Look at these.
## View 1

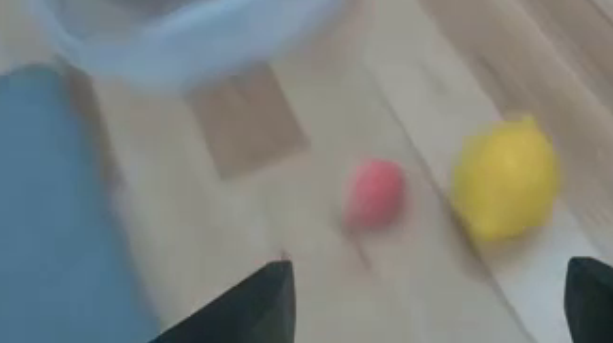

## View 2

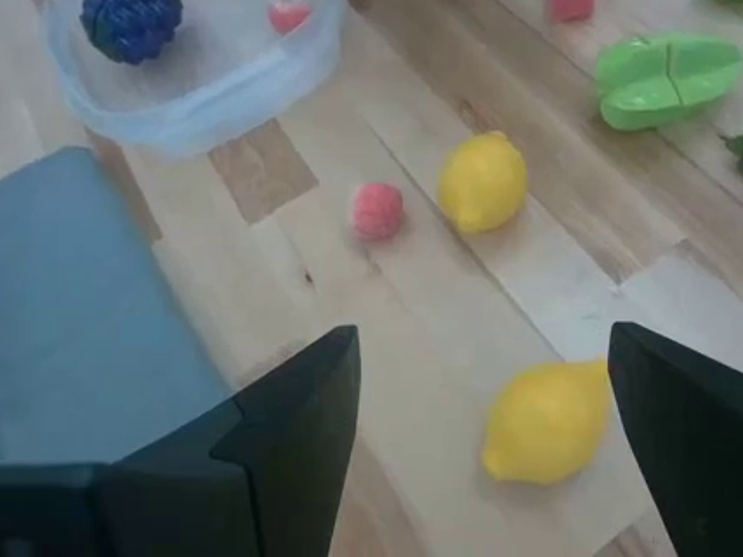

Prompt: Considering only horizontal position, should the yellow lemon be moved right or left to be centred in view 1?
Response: Left.

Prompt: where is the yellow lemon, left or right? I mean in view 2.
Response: Right.

